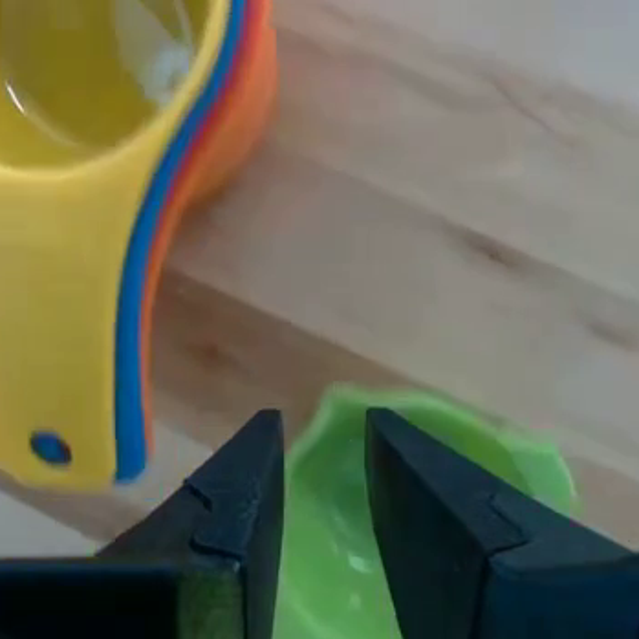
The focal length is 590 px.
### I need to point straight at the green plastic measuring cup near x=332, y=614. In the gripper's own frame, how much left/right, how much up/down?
right by 0.4 centimeters and down by 6.2 centimeters

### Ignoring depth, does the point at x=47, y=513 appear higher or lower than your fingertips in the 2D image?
lower

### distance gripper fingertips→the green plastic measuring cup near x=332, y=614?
6.5 centimeters

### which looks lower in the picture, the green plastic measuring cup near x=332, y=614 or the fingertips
the green plastic measuring cup near x=332, y=614

